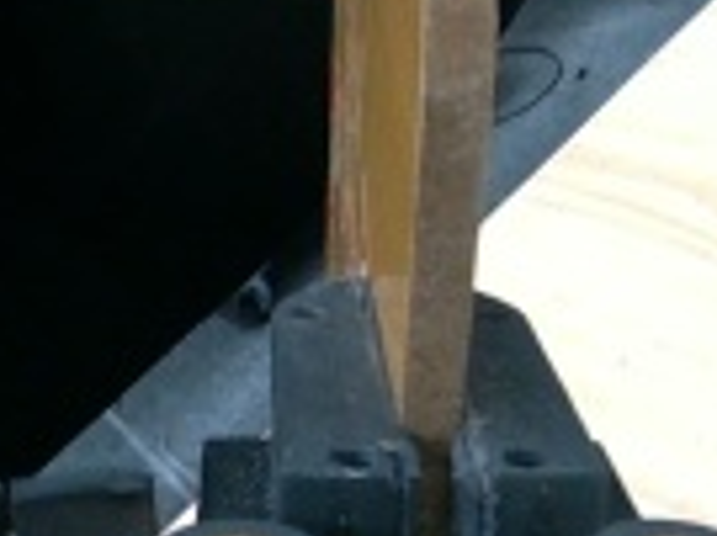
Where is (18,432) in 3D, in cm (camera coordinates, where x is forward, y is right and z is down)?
(130.3, -39.2, 19.0)

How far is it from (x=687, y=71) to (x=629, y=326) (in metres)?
0.14

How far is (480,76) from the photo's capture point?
7.5 centimetres

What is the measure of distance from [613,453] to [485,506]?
0.854 ft

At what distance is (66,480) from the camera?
316 mm

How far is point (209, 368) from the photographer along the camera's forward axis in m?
1.60

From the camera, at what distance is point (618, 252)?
0.40m

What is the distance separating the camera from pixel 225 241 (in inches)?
55.32

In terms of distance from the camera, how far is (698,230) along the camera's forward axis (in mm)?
382

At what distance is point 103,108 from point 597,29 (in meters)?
0.88

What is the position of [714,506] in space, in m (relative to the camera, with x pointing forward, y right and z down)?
(0.298, 0.090, 0.061)

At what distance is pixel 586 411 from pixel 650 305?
4.5cm

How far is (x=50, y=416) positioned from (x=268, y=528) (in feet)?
4.31

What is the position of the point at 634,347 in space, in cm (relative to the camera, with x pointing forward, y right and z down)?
(35.6, 8.3, 2.5)

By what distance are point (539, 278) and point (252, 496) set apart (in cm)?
32.4

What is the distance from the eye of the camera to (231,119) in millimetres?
1347

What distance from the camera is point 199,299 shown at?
1.42 meters

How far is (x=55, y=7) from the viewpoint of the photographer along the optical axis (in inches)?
46.80
